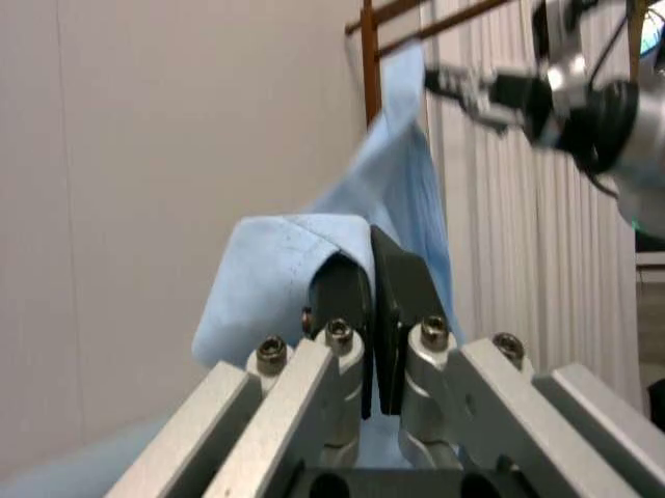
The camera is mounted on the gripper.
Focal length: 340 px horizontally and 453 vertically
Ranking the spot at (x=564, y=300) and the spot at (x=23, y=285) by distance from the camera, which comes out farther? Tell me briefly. The spot at (x=564, y=300) is the farther one.
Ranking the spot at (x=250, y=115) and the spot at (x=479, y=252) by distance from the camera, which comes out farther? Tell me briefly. The spot at (x=479, y=252) is the farther one.
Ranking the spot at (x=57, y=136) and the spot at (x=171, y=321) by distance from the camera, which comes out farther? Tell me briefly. The spot at (x=171, y=321) is the farther one.
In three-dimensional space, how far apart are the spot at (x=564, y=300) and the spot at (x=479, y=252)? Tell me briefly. I get 37.1 centimetres.
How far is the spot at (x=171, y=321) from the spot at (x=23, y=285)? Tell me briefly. My estimate is 21.9 centimetres.
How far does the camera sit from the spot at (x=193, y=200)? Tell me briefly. It's roughly 66.5 centimetres from the lens.
